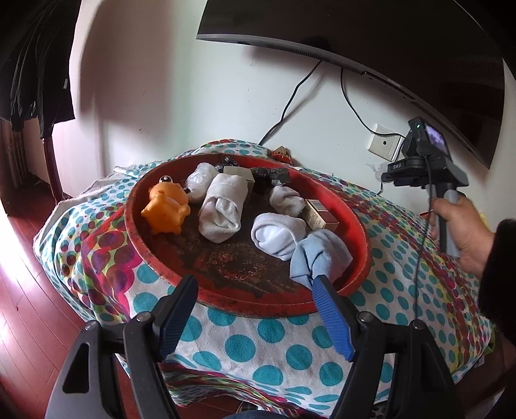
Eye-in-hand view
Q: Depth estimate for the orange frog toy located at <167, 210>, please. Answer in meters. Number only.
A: 0.193
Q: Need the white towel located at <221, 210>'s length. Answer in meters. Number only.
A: 0.086
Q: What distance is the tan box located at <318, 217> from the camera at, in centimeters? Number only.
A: 27.6
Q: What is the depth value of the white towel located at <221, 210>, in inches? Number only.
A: 8.5
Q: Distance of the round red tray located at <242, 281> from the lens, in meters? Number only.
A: 0.192
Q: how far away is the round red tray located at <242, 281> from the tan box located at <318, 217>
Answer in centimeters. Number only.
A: 14.9
